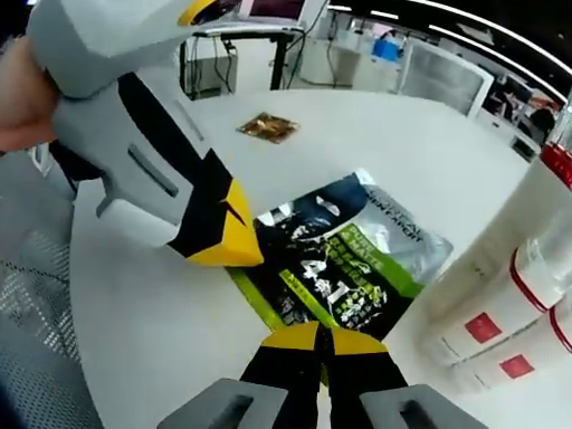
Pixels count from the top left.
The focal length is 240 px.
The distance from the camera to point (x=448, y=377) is 8.2 cm.
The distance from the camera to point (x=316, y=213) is 17.7 cm.
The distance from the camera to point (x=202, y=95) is 210.2 cm.
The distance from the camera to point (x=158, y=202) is 7.6 cm.
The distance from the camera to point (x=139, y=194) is 6.9 cm.
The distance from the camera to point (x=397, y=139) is 32.3 cm.
